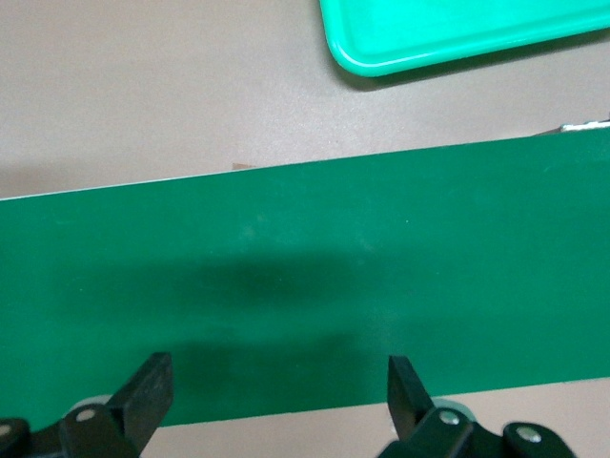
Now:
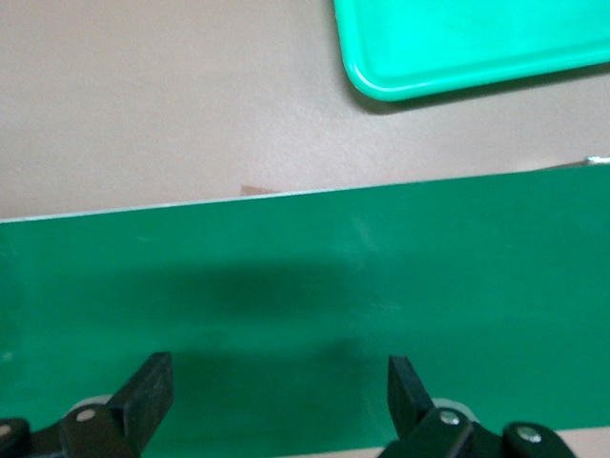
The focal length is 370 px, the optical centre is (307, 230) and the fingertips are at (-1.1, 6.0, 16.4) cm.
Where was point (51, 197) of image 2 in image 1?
[50, 178]
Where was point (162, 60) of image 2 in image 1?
[152, 43]
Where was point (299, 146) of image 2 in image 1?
[287, 124]
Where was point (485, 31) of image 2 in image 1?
[466, 6]
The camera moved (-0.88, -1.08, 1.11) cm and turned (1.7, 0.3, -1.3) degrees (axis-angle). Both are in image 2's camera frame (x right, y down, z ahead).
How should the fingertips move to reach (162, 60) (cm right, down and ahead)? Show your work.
In image 1: (152, 43)
Lens distortion: small
Corrected for the turn = (152, 43) rotated by (-1.7, -0.3, 1.3) degrees = (156, 53)
Shift in y = 53 − 60 = -7 px, too small to triangulate
Depth ≈ 26.5 cm
Right of the camera ≈ -10.5 cm
Down from the camera ≈ -12.3 cm
Offset = (right, down, depth) − fingertips = (-10.5, -12.3, 26.5) − (-1.1, 6.0, 16.4) = (-9.4, -18.3, 10.1) cm
Would closing now pinch that exact spot? no
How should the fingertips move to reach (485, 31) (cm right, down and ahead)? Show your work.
In image 1: (466, 6)
Lens distortion: small
Corrected for the turn = (466, 6) rotated by (-1.7, -0.3, 1.3) degrees = (466, 25)
Shift in x = 466 − 485 = -19 px
Pixels from centre = 466 − 307 = 159 px
Depth = (focal length × move right − pixels from centre × move ahead) / shift = (370 × (-0.88) − 159 × 1.11) / (-19) = (-325.6 − 176.49) / (-19) = -502.09 / (-19) = 26.4 cm
Right of the camera ≈ 12.9 cm
Down from the camera ≈ -14.3 cm
Offset = (right, down, depth) − fingertips = (12.9, -14.3, 26.4) − (-1.1, 6.0, 16.4) = (14.0, -20.3, 10.0) cm
Would closing now pinch that exact spot? no
